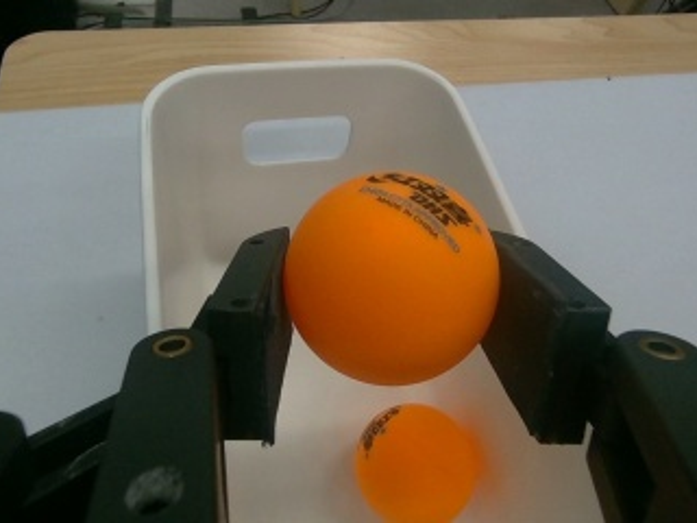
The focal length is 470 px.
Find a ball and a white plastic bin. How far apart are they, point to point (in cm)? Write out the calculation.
Ball: at (417, 454), depth ≈ 15.4 cm
White plastic bin: at (273, 116), depth ≈ 16.9 cm
Difference across the image ≈ 12.5 cm
Depth difference = 16.9 - 15.4 = 1.5 cm
Straight-line distance = sqrt(difference across the image^2 + depth difference^2) = sqrt(12.5^2 + 1.5^2) = 12.6 cm
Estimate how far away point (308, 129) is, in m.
0.277
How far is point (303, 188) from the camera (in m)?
0.199
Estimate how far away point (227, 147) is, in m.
0.175
